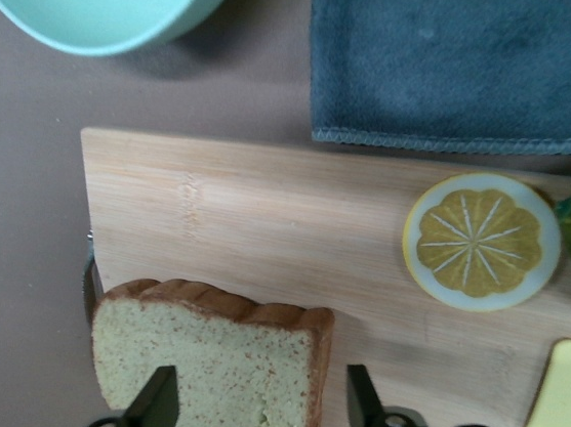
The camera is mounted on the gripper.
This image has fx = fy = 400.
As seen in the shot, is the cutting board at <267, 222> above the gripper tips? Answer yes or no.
yes
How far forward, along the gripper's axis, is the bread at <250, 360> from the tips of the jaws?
about 3.8 cm
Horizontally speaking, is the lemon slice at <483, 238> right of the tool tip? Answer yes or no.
yes
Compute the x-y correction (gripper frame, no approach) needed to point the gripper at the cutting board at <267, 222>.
0.1 cm right / 6.2 cm up
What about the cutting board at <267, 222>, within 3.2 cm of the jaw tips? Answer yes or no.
no
